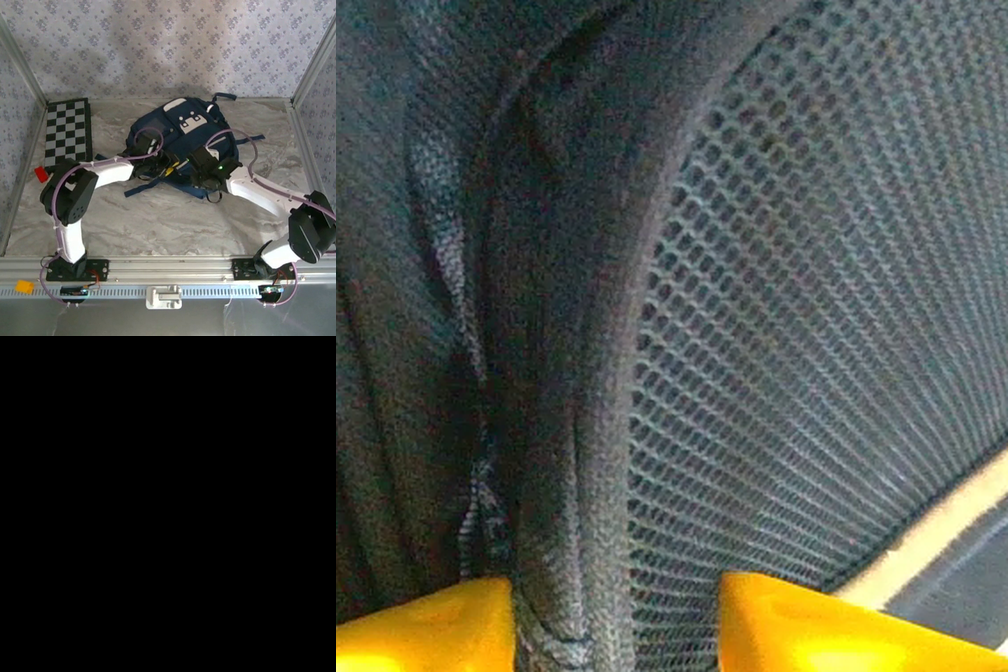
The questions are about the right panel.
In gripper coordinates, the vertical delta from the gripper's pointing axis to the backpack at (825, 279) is 0.042m up.
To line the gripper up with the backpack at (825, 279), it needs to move 0.027m to the right.
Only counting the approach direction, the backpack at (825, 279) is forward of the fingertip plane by 0.014m.
